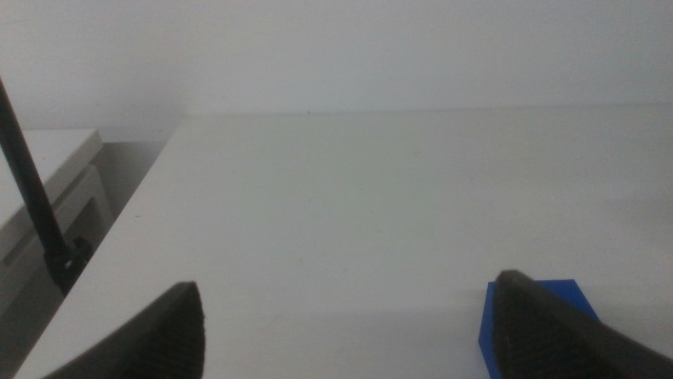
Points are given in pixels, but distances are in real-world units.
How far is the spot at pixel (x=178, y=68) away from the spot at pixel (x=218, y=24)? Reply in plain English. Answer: I get 7.9 cm.
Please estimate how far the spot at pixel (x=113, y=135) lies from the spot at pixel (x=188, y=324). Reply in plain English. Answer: They're about 61.5 cm apart.
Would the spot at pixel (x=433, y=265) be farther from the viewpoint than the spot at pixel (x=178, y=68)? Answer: no
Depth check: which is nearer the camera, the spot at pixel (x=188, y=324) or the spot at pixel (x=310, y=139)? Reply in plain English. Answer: Looks like the spot at pixel (x=188, y=324).
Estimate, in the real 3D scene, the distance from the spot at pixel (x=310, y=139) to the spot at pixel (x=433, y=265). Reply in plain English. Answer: Somewhere around 25.6 cm.
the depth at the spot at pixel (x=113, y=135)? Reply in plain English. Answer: The camera is 65.1 cm from the spot at pixel (x=113, y=135).
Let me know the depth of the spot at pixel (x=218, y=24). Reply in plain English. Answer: About 57.7 cm from the camera.
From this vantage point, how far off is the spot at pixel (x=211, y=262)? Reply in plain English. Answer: Close to 38.6 cm.
